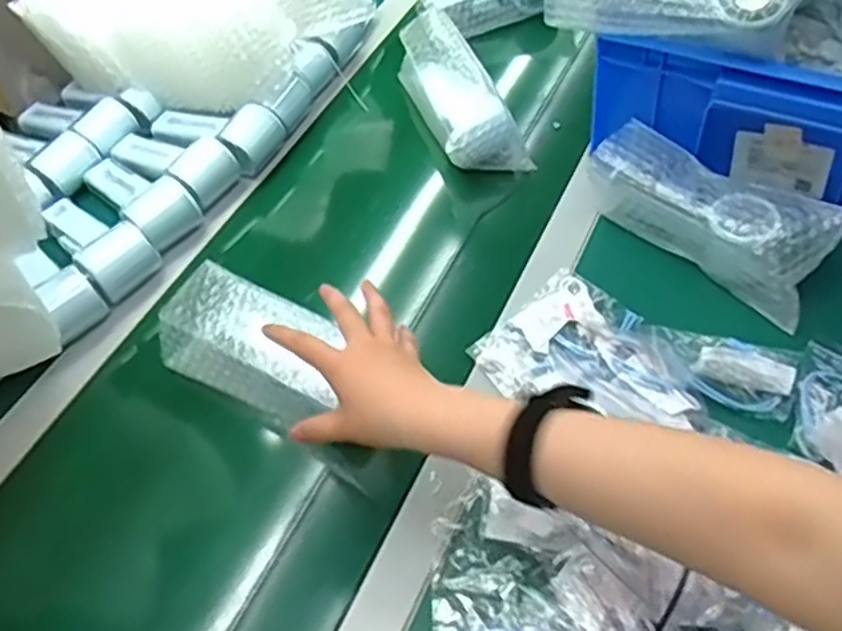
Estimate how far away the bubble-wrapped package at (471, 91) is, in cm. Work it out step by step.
Endpoints: (422, 10), (522, 172)
Actual size ~ 20.6 cm
Apparent size = sqrt((522 - 422)**2 + (172 - 10)**2) = 190 px
Focal length ~ 760 px
Depth = focal length * actual size / apparent size = 760 * 20.6 / 190 = 82.4 cm
